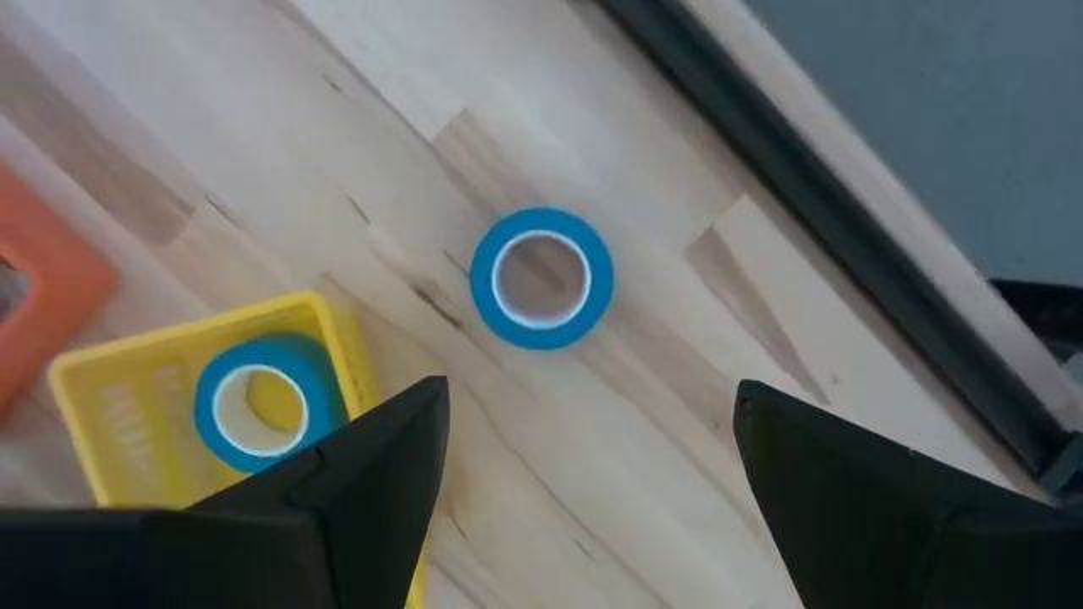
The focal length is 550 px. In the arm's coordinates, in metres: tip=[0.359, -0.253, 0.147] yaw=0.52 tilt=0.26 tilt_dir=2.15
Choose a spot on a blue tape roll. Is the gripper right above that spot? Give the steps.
Blue tape roll: pixel (532, 332)
Going straight down, the gripper lands at: (573, 322)
Gap right in the image ≈ -0.018 m
Gap up in the image ≈ -0.005 m
Image right, in the arm's axes = (cos(yaw), sin(yaw)) = (cos(0.52), sin(0.52)) = (0.868, 0.497)
Image up, in the arm's axes = (-sin(yaw), cos(yaw)) = (-0.497, 0.868)
Move = gap right × image right + gap up × image up = -0.018 × (0.868, 0.497) + (-0.005) × (-0.497, 0.868) = (-0.013, -0.013) m
New position = tip + move = (0.359, -0.253) + (-0.013, -0.013) = (0.346, -0.266) m
Distance to move = √((-0.013)² + (-0.013)²) = 0.018 m
Lined up (within 0.02 m)? 0.018 < 0.02, so yes
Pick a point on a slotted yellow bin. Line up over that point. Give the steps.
Slotted yellow bin: pixel (122, 381)
Going straight down, the gripper lands at: (573, 322)
Gap right in the image ≈ -0.190 m
Gap up in the image ≈ -0.025 m
Image right, in the arm's axes = (cos(yaw), sin(yaw)) = (cos(0.52), sin(0.52)) = (0.868, 0.497)
Image up, in the arm's axes = (-sin(yaw), cos(yaw)) = (-0.497, 0.868)
Move = gap right × image right + gap up × image up = -0.190 × (0.868, 0.497) + (-0.025) × (-0.497, 0.868) = (-0.152, -0.116) m
New position = tip + move = (0.359, -0.253) + (-0.152, -0.116) = (0.207, -0.369) m
Distance to move = √((-0.152)² + (-0.116)²) = 0.191 m
Lined up before the move (within 0.02 m)? 0.191 ≥ 0.02, so no
